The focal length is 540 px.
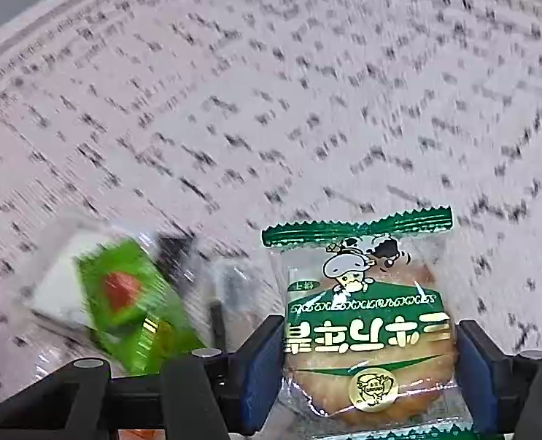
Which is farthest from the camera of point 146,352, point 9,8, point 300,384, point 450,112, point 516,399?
point 9,8

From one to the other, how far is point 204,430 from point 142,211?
207 millimetres

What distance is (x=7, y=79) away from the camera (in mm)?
380

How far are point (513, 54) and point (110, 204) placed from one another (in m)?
0.261

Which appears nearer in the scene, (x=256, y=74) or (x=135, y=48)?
(x=256, y=74)

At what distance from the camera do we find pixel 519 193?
23.9 centimetres

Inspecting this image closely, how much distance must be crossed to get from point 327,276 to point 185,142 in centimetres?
17.9

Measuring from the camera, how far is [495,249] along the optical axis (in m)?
0.219

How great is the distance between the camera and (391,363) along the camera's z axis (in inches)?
4.70

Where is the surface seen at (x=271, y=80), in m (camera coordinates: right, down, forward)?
(-0.001, -0.084, 0.323)

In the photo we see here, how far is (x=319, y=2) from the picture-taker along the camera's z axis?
0.378 meters

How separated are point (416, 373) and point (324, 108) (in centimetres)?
20.8

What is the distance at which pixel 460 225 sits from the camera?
231 millimetres

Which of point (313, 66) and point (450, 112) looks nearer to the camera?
point (450, 112)

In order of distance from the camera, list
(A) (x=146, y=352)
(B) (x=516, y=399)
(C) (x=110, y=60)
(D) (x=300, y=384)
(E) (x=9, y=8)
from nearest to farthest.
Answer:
(B) (x=516, y=399), (D) (x=300, y=384), (A) (x=146, y=352), (C) (x=110, y=60), (E) (x=9, y=8)

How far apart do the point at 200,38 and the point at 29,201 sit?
0.539 feet

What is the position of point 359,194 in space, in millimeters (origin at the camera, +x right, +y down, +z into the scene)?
(42, -12, 255)

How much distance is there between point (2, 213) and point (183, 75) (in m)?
0.142

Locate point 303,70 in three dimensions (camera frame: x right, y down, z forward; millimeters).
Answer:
(18, -91, 325)

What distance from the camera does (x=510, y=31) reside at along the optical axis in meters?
0.332

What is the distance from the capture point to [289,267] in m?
0.145

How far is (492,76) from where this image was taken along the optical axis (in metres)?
0.301

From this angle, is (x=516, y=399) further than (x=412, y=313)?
No
